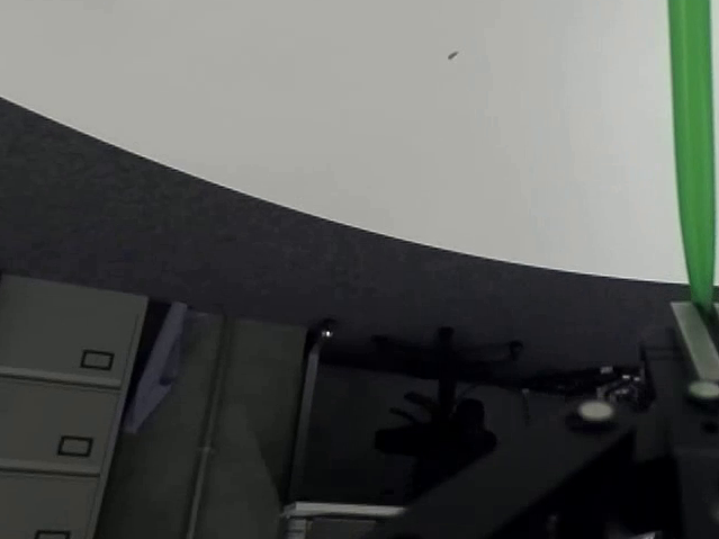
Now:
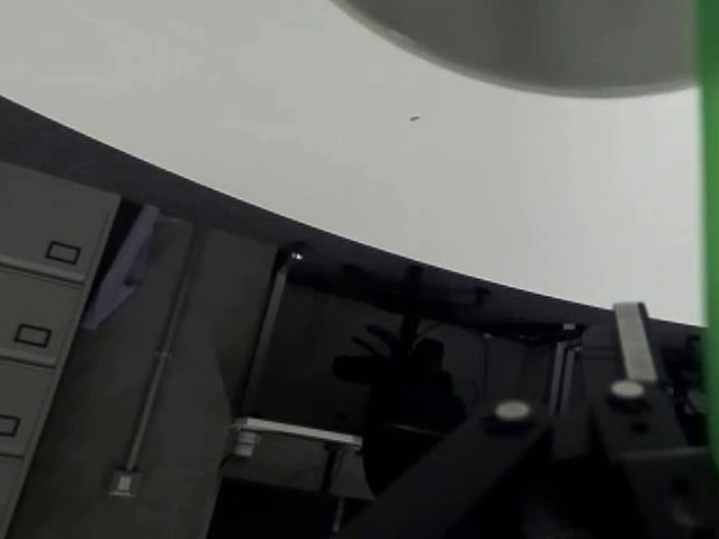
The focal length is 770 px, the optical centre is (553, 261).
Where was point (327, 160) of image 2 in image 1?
[365, 133]
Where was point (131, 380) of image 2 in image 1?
[175, 480]
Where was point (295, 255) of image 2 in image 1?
[325, 333]
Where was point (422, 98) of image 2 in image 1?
[460, 27]
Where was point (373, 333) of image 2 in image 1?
[411, 401]
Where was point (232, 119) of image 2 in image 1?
[265, 97]
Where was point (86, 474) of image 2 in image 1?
out of view
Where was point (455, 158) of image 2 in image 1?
[497, 104]
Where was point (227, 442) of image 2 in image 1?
[279, 532]
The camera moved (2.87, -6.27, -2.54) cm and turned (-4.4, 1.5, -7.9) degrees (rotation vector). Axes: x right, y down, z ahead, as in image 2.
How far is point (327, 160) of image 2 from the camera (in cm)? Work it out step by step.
Same point in image 1: (365, 133)
Lens distortion: small
With the camera's turn undone = (365, 133) rotated by (4.4, -1.5, 7.9) degrees = (364, 44)
Parallax in y = 44 − 160 = -116 px
Pixels from centre = 44 − 261 = -217 px
Depth = (focal length × move down − pixels from centre × move ahead) / parallax = (770 × (-6.27) − (-217) × (-2.54)) / (-116) = (-4827.9 − 551.18) / (-116) = -5379.08 / (-116) = 46.4 cm
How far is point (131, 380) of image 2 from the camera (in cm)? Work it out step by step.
Same point in image 1: (175, 480)
Lens distortion: small
With the camera's turn undone = (175, 480) rotated by (4.4, -1.5, 7.9) degrees = (133, 365)
Parallax in y = 365 − 380 = -15 px
Pixels from centre = 365 − 261 = 104 px
Depth = (focal length × move down − pixels from centre × move ahead) / parallax = (770 × (-6.27) − 104 × (-2.54)) / (-15) = (-4827.9 − (-264.16)) / (-15) = -4563.74 / (-15) = 304.2 cm
